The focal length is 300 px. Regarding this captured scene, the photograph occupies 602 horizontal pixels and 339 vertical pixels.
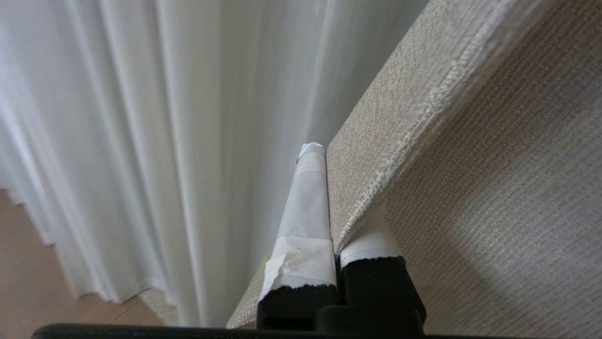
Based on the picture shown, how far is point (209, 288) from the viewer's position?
62.7cm

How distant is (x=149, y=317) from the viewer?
45.30 inches

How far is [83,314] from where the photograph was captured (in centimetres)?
113.2

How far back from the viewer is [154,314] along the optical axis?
3.780ft

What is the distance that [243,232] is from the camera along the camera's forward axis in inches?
21.97

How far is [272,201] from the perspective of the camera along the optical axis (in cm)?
50.8

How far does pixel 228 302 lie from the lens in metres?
0.68

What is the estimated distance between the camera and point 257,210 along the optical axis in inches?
20.67

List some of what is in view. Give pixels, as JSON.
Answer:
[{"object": "thick curtain", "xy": [423, 108]}]
